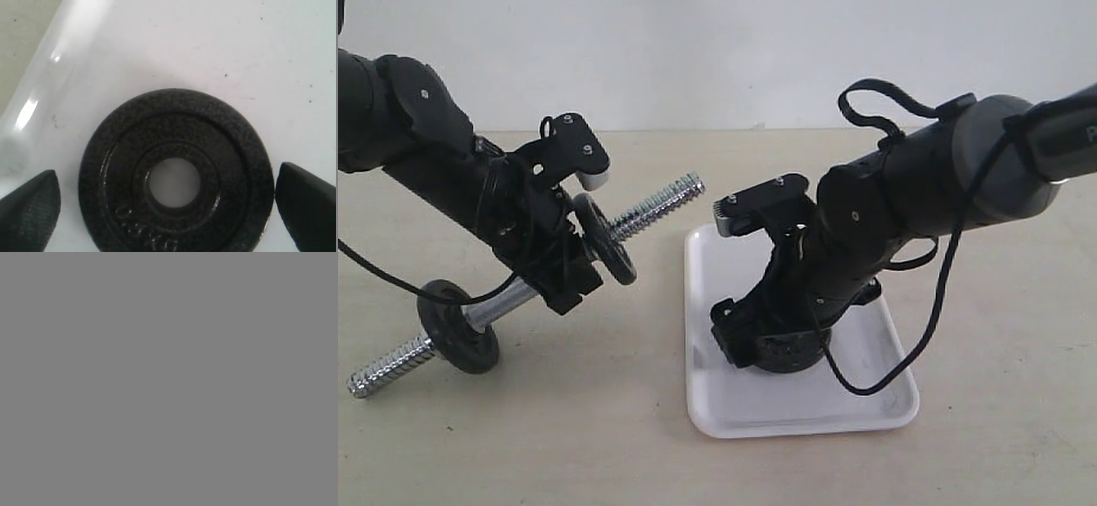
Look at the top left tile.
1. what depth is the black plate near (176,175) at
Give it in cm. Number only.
13.2
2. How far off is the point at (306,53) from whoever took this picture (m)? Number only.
0.138
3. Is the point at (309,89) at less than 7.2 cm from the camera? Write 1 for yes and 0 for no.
0
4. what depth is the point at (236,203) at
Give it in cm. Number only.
12.2
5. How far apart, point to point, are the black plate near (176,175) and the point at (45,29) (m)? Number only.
0.103
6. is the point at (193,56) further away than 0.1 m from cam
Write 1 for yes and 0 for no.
1
